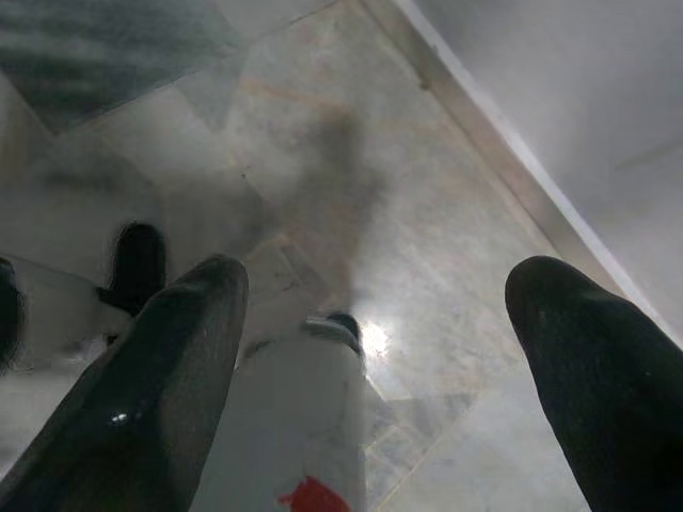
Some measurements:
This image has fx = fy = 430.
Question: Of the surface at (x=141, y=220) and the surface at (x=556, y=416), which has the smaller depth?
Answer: surface at (x=556, y=416)

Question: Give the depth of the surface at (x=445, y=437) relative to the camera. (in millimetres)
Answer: 623

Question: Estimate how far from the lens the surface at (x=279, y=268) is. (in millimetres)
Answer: 633

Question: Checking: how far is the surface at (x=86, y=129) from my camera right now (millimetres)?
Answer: 647

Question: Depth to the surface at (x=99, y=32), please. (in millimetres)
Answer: 654

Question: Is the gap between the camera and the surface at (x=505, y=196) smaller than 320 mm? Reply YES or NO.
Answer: NO.

